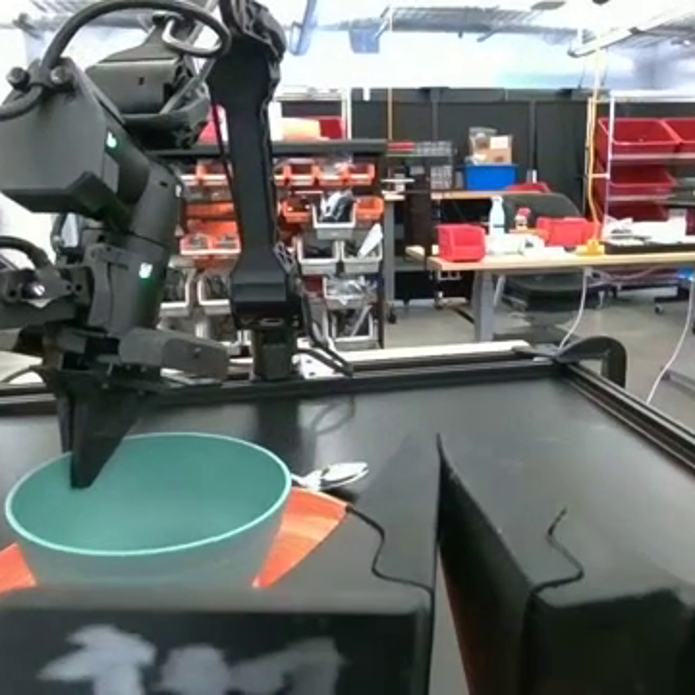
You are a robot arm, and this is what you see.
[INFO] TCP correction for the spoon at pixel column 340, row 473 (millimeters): left 38, down 215
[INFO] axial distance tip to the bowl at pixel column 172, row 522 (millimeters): 228
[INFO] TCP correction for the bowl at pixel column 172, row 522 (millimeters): left 134, down 178
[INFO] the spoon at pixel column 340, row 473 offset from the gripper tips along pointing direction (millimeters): 346
